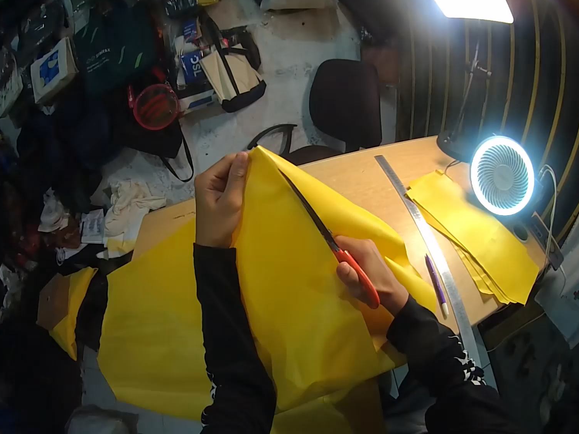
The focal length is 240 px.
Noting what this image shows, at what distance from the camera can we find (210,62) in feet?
2.58

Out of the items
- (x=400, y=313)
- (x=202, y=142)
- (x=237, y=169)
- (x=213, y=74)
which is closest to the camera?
(x=237, y=169)

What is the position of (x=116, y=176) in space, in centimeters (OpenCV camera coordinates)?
(-109.1, -27.2, 120.0)

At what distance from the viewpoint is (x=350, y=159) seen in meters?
0.69

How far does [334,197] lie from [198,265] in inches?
7.83

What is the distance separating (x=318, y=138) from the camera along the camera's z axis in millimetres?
1384

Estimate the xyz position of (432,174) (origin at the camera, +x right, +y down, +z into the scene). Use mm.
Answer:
(400, -122, 567)

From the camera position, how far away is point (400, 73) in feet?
3.41

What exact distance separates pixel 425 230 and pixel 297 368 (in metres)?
0.39

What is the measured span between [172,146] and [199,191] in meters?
1.08

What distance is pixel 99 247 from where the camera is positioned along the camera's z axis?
46.66 inches

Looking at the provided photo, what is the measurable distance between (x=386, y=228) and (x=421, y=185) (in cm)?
26.2

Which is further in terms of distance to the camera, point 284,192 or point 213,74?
point 213,74

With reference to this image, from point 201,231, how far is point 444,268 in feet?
1.47

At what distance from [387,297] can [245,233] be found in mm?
200

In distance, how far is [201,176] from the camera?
0.810ft

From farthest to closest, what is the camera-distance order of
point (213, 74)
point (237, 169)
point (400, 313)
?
point (213, 74) → point (400, 313) → point (237, 169)

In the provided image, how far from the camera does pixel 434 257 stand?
1.377ft

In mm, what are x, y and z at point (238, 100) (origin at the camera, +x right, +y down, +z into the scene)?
(-219, -526, 955)

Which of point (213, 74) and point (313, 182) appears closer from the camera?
point (313, 182)

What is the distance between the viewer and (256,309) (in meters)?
0.30

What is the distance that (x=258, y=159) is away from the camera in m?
0.25

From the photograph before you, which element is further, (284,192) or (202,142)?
(202,142)
